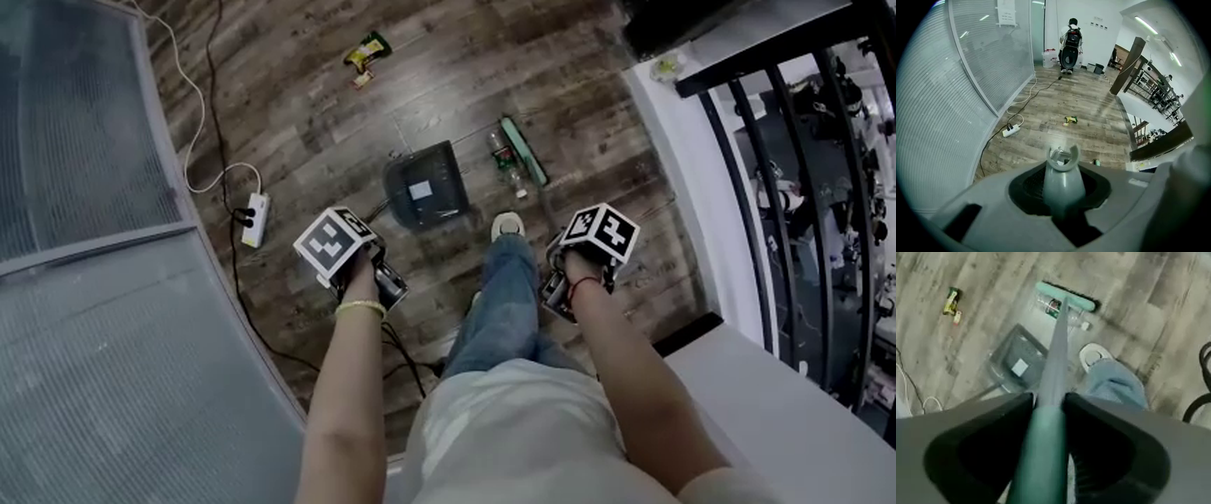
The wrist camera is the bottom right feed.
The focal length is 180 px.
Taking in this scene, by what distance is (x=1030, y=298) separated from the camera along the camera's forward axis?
2.459ft

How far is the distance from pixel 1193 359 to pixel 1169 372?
0.11 meters

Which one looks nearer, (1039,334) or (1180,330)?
(1180,330)

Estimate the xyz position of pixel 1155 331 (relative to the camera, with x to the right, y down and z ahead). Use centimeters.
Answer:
(40.7, -15.9, 63.6)

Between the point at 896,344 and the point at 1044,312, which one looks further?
the point at 896,344

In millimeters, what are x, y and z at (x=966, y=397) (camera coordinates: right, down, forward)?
(-494, 132, 1008)

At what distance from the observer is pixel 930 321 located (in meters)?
0.99

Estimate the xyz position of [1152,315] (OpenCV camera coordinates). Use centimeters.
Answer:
(39.6, -22.3, 62.2)

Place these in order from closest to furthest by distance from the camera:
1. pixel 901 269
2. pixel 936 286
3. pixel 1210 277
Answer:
pixel 1210 277 < pixel 936 286 < pixel 901 269

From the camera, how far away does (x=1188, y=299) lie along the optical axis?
0.56m

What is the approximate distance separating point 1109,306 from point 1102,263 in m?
0.19

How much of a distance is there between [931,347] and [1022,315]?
0.71 meters

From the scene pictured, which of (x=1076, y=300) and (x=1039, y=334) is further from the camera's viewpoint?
(x=1039, y=334)

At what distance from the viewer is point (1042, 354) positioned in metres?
0.80

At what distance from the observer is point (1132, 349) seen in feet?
2.24

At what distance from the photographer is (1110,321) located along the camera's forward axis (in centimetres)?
67.7

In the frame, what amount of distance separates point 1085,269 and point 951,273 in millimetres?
830

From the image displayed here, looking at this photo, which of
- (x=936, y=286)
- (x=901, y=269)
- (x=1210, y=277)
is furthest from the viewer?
(x=901, y=269)

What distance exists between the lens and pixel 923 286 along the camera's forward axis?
0.97 m

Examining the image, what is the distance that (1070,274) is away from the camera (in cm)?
66.9

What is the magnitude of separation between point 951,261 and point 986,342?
23.39 inches

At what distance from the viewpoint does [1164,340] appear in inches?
24.98

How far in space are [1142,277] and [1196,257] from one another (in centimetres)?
26.4
